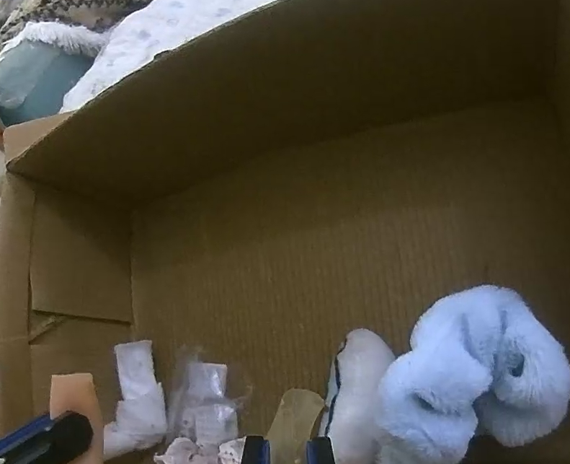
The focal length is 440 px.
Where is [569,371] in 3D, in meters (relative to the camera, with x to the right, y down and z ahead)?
(0.090, 0.038, 0.113)

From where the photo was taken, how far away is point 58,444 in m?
0.15

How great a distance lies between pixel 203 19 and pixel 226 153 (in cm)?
46.3

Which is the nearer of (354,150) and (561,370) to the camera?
(561,370)

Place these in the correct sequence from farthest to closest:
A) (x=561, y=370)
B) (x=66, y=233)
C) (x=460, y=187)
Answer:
(x=66, y=233) → (x=460, y=187) → (x=561, y=370)

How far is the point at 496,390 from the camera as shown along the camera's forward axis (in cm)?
12.2

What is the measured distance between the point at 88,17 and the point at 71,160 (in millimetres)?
554

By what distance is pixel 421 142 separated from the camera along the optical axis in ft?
0.72

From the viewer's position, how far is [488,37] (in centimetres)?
15.8

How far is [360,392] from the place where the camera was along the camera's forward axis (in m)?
0.16

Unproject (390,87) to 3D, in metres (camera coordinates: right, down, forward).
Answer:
(0.048, -0.069, 0.197)

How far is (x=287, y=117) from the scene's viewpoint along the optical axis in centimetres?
21.9

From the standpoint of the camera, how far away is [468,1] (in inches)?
5.52

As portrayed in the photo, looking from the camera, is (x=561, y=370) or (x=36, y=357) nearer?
(x=561, y=370)

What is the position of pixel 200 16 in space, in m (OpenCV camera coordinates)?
(-0.125, -0.336, 0.617)

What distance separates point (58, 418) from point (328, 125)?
7.44 inches

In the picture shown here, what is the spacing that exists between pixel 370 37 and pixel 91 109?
0.12 m

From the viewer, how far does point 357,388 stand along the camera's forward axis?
0.535 ft

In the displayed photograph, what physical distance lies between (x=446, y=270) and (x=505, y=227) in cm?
3.5

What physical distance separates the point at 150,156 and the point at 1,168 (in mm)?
724

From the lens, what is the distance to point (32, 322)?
0.21 meters

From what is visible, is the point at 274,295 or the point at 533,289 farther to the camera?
the point at 274,295

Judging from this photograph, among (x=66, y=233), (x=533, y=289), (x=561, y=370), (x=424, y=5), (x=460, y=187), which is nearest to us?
(x=561, y=370)
